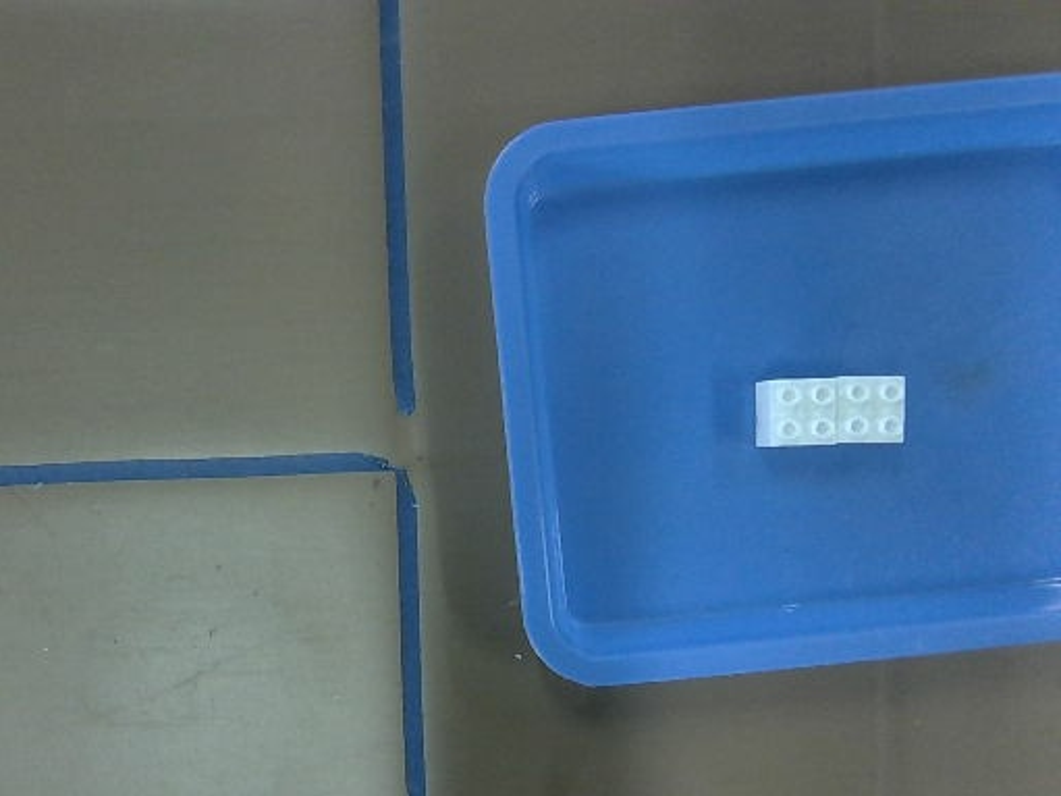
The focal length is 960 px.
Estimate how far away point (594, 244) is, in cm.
47.9
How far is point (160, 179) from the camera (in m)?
0.481
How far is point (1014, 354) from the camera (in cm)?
48.0
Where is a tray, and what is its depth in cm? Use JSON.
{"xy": [690, 254], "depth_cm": 47.9}
